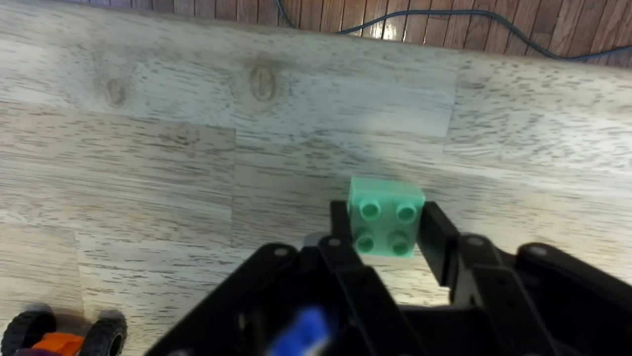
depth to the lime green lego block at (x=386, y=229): 16.0 cm
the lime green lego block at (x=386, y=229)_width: 3.1 cm
